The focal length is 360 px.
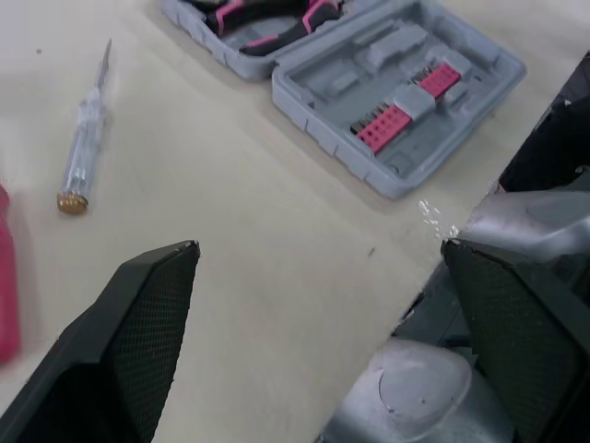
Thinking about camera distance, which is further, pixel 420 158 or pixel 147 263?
pixel 420 158

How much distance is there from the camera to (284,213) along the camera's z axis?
0.21 m

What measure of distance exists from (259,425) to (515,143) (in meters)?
0.26

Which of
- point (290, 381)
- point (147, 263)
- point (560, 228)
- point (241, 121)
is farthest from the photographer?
point (560, 228)

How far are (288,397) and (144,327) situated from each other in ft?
0.37

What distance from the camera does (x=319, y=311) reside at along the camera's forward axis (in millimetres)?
183

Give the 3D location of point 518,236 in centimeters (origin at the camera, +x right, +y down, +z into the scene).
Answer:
(25.0, 1.6, 39.6)

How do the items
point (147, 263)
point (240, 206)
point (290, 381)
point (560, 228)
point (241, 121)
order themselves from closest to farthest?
point (147, 263), point (290, 381), point (240, 206), point (241, 121), point (560, 228)

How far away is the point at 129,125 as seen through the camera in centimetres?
22.0

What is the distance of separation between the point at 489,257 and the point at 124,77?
245 millimetres

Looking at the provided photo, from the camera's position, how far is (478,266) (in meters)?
0.08

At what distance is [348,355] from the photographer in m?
0.17

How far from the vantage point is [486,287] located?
0.08 metres

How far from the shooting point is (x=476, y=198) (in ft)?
0.78

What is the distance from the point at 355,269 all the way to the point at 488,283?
0.12m

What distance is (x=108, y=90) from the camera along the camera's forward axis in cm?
23.0

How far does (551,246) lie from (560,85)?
0.16 m

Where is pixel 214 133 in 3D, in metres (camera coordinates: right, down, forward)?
(-0.050, -0.056, 0.226)

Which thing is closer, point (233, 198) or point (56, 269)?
point (56, 269)

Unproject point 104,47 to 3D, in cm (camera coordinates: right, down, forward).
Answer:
(-13.2, -12.2, 24.9)

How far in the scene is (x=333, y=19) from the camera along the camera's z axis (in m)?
0.28

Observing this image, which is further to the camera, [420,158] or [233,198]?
[420,158]

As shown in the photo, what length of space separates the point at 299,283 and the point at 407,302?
0.06 meters
